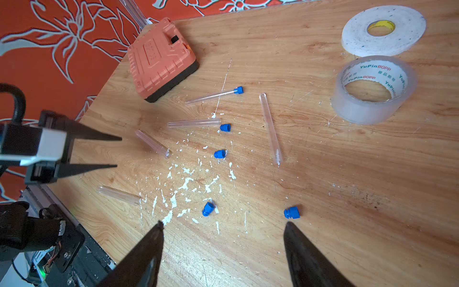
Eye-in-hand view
closest to end effector among the loose stopper at x=292, y=213 and the capped tube at x=213, y=96 = The loose stopper.
